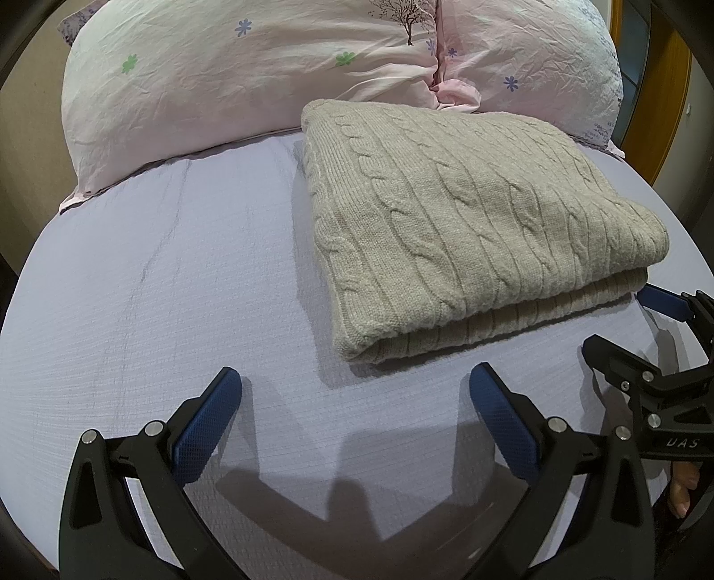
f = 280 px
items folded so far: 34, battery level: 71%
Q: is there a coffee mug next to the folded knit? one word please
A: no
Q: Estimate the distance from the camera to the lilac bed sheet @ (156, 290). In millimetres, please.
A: Approx. 136mm.
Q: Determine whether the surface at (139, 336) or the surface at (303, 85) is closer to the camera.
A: The surface at (139, 336).
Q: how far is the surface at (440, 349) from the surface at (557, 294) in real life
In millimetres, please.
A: Approx. 69mm.
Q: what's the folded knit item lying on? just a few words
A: a bed with a sheet
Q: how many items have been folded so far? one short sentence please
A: 34 items have been folded so far.
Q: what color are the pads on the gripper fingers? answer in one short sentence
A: the gripper pads are dark blue.
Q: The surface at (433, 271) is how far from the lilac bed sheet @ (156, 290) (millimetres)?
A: Approx. 153mm.
